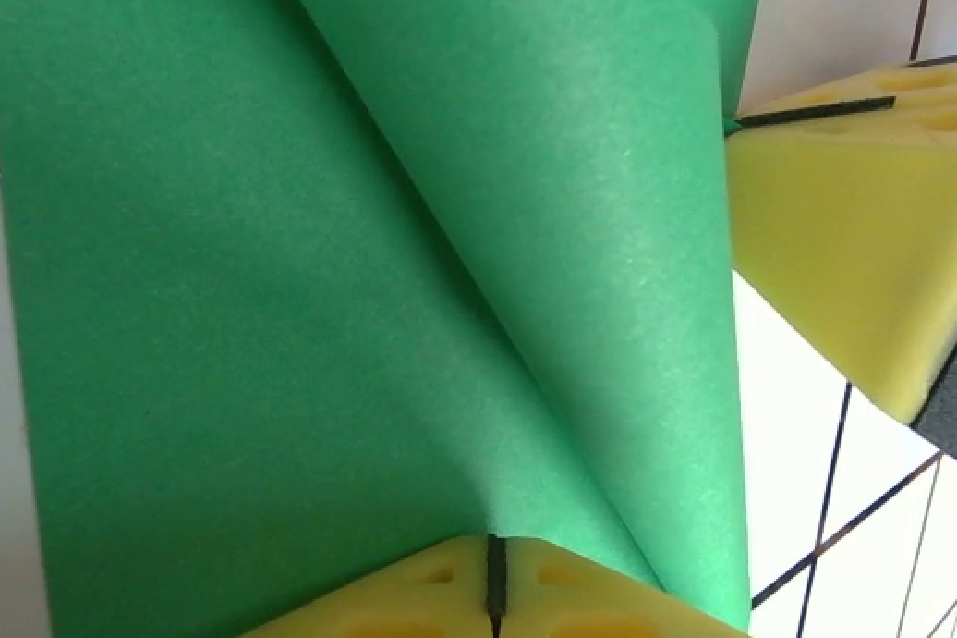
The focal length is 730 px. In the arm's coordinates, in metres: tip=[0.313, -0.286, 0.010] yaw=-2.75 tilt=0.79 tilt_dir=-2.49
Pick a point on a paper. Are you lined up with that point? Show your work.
Paper: at (363, 230)
Going straight down, the gripper lands at: (480, 563)
Gap right in the picture ≈ -0.015 m
Gap up in the picture ≈ 0.046 m
Picture right, in the arm's axes = (cos(yaw), sin(yaw)) = (cos(-2.75), sin(-2.75)) = (-0.924, -0.382)
Picture up, in the arm's axes = (-sin(yaw), cos(yaw)) = (0.382, -0.924)
Move = gap right · picture right + gap up · picture up = -0.015 · (-0.924, -0.382) + 0.046 · (0.382, -0.924) = (0.031, -0.037) m
New position = tip + move = (0.313, -0.286) + (0.031, -0.037) = (0.344, -0.323) m
Length of the move = √(0.031² + (-0.037)²) = 0.048 m
Lined up (within 0.02 m)? 0.048 ≥ 0.02, so no
